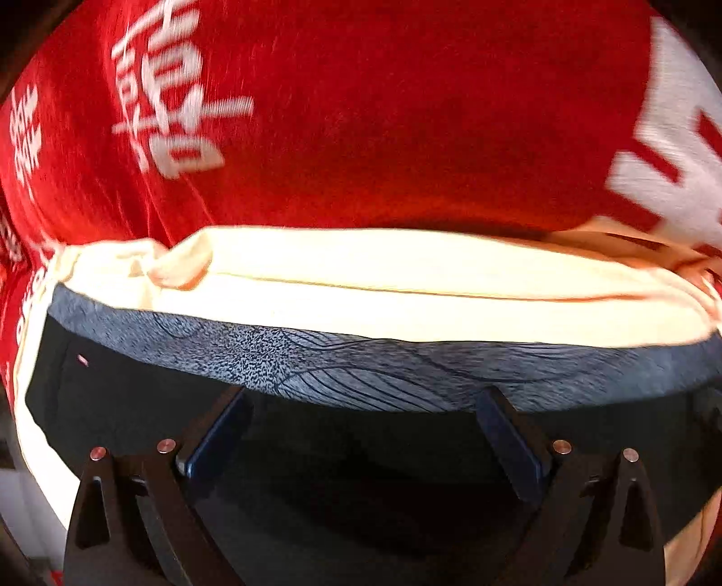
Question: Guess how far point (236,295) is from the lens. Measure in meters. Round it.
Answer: approx. 0.20 m

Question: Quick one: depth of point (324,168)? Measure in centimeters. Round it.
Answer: approx. 14 cm

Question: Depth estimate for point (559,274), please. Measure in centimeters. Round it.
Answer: approx. 16 cm

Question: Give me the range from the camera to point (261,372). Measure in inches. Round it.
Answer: approx. 6 in

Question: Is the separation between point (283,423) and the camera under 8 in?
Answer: yes

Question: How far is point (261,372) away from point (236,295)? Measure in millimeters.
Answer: approx. 77 mm

